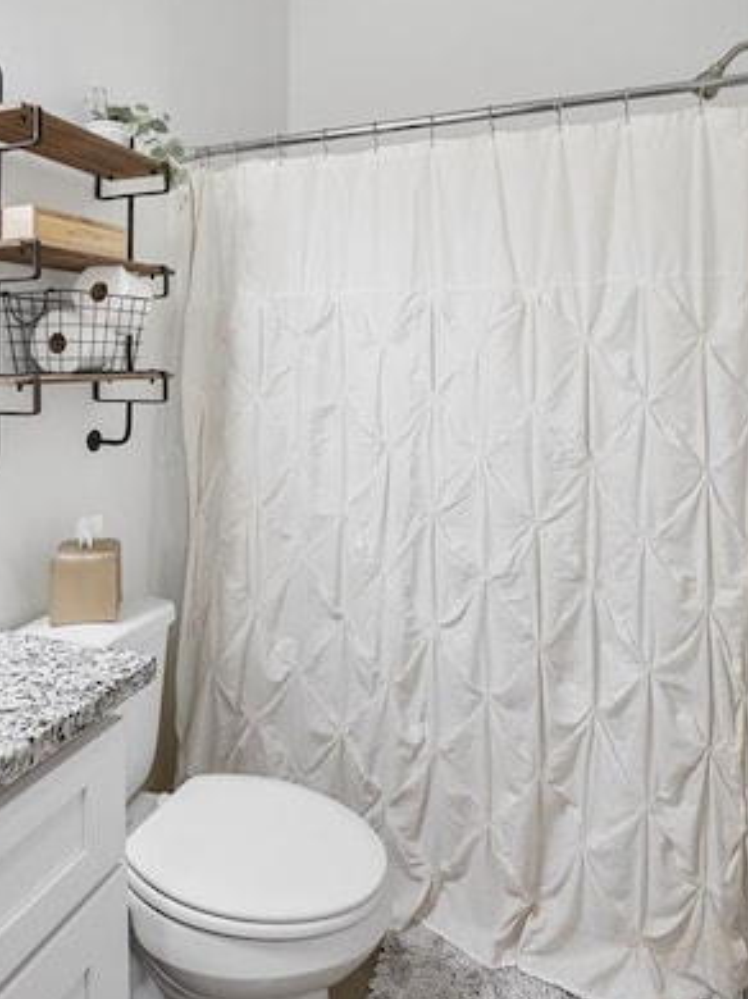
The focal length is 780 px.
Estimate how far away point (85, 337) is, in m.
1.43
